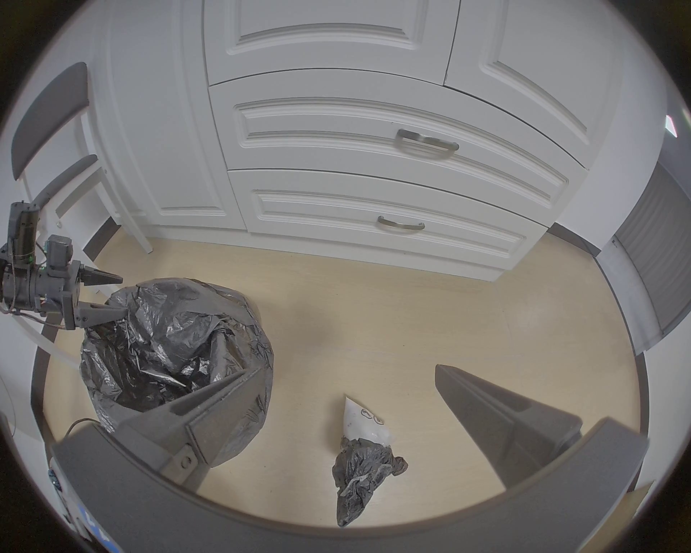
> The spot at pixel (213,367) and the spot at pixel (416,377): which one is nearer to the camera? Reply in plain English.
For the spot at pixel (213,367) versus the spot at pixel (416,377), closer to the camera is the spot at pixel (213,367).
> The spot at pixel (281,205) and the spot at pixel (320,264): which one is nearer to the camera? Reply in plain English.
For the spot at pixel (281,205) versus the spot at pixel (320,264), closer to the camera is the spot at pixel (281,205).
> The spot at pixel (321,215) and the spot at pixel (434,129): which one is nearer to the camera? Reply in plain English.
For the spot at pixel (321,215) versus the spot at pixel (434,129), closer to the camera is the spot at pixel (434,129).
> Estimate, in the real 3D scene, the distance from the spot at pixel (281,205) to the spot at pixel (416,377). Reply in plain English.
Taking depth into account, the spot at pixel (281,205) and the spot at pixel (416,377) are 49.2 cm apart.
> So how far is the spot at pixel (434,129) from the spot at pixel (321,215)? Reply in plain English.
The spot at pixel (434,129) and the spot at pixel (321,215) are 28.5 cm apart.
